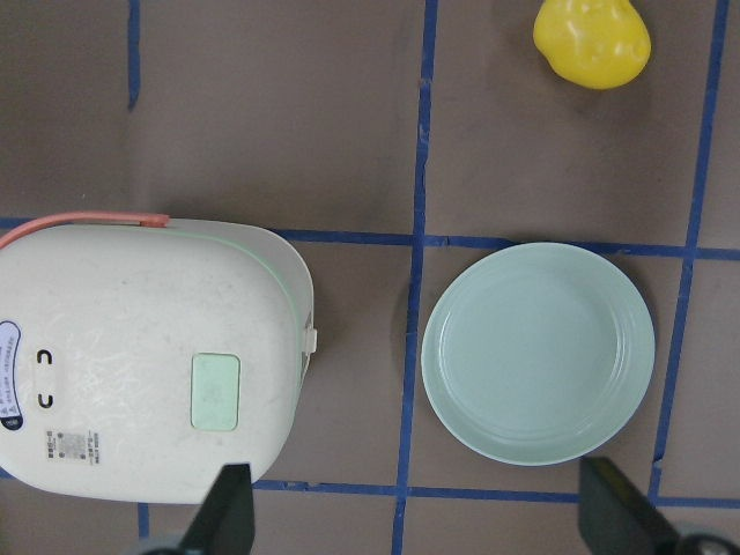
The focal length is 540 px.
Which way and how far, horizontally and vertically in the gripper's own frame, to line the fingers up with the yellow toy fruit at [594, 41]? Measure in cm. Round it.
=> Go 15 cm right and 21 cm up.
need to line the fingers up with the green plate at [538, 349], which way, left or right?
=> That's right.
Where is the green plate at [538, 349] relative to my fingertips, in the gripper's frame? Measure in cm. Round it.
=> It's 14 cm right, 4 cm down and 32 cm forward.
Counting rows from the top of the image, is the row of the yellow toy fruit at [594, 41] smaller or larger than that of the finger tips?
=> The row number is smaller for the yellow toy fruit at [594, 41].
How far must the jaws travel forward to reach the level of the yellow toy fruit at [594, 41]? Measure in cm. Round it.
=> 27 cm forward.
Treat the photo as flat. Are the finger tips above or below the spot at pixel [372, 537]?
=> The finger tips appear above the spot at pixel [372, 537] in the photo.
